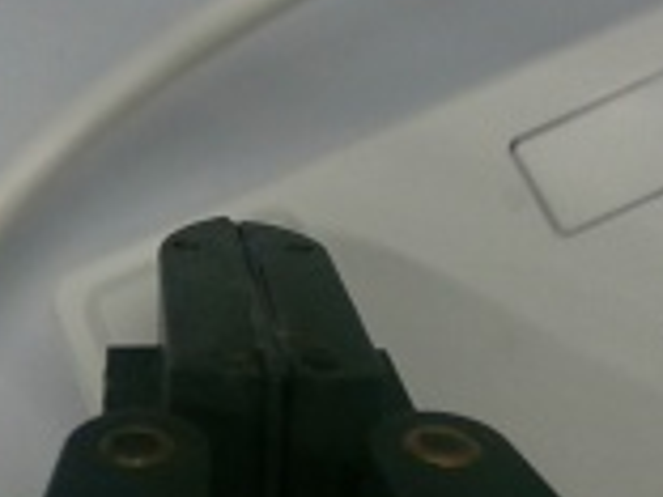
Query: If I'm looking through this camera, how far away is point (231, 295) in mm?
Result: Roughly 86 mm.
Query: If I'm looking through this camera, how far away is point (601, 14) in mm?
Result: Roughly 159 mm.
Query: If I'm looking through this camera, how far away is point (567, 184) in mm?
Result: Roughly 124 mm.
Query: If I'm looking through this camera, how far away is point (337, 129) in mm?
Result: Roughly 150 mm.
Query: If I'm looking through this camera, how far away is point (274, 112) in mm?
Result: Roughly 150 mm.
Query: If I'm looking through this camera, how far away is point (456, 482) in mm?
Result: Roughly 71 mm.
